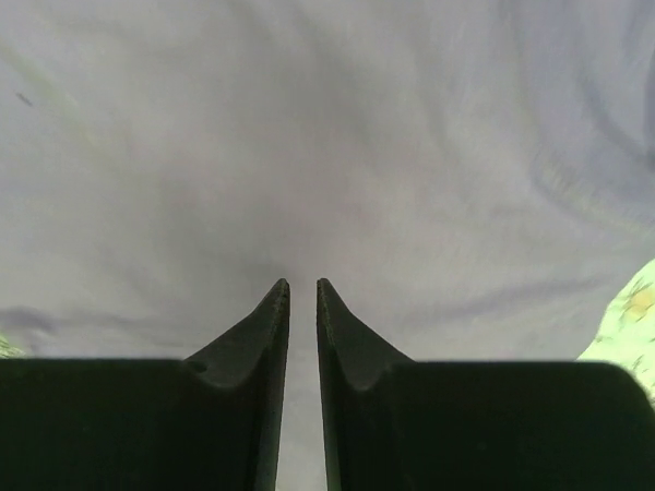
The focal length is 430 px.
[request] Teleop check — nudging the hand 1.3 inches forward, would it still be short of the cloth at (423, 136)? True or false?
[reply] True
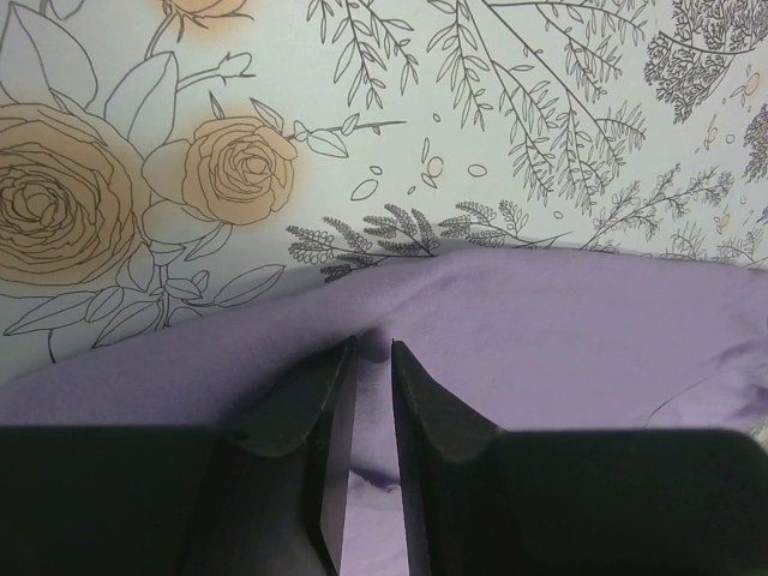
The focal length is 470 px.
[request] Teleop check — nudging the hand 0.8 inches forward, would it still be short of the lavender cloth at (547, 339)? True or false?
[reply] True
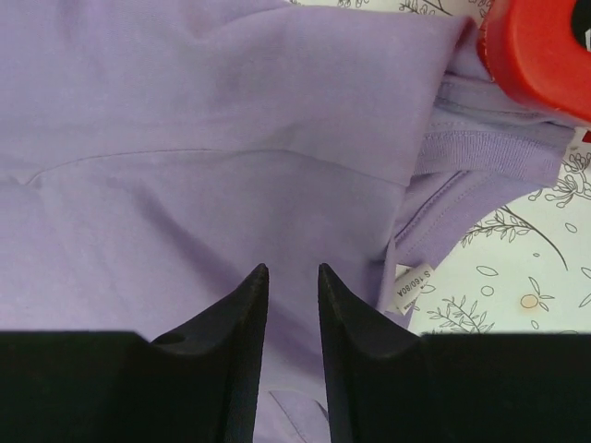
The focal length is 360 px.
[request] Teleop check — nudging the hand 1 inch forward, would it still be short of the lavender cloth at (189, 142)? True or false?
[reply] True
